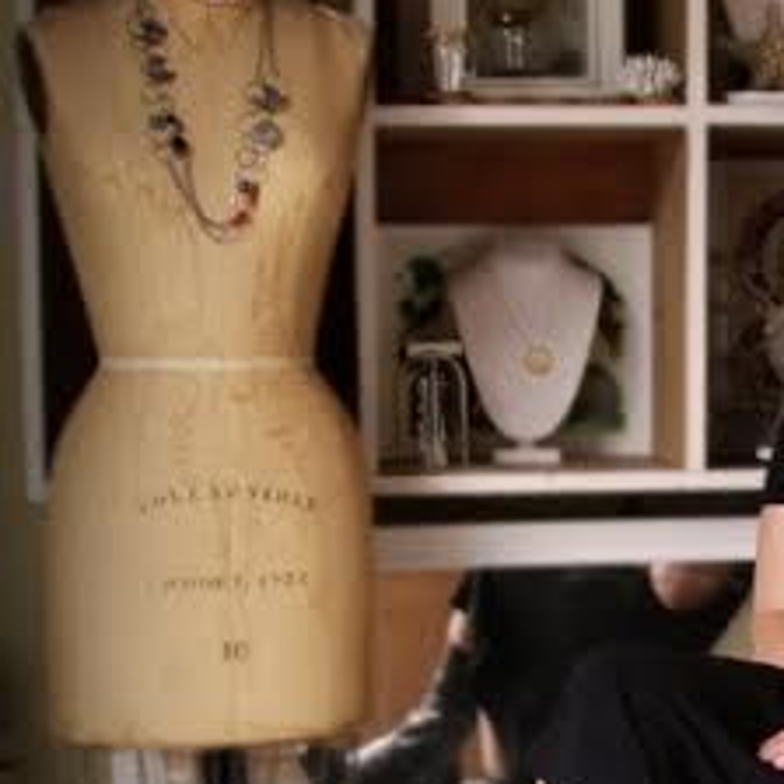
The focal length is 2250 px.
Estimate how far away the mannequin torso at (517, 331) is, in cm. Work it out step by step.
Opposite edges: (523, 235), (523, 453)
Physical size ≈ 27.4 cm
Apparent size = 453 - 235 = 218 px
Distance = focal length × physical size / apparent size = 2250 × 27.4 / 218 = 282.8 cm
